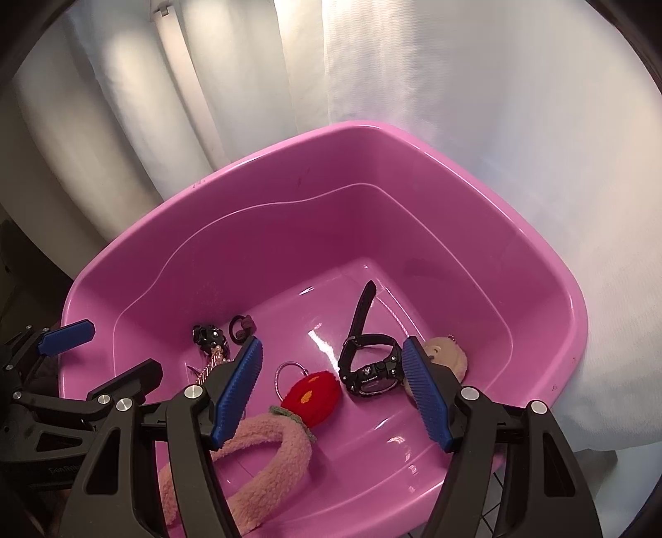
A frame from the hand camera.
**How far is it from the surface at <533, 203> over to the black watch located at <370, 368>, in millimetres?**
202 millimetres.

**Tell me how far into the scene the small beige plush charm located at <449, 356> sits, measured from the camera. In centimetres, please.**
20.2 centimetres.

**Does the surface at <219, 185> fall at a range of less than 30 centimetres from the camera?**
Yes.

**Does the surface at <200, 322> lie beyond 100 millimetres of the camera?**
Yes.

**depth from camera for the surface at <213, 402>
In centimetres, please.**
7.2 centimetres.

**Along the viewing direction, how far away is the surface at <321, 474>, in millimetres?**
212 millimetres.

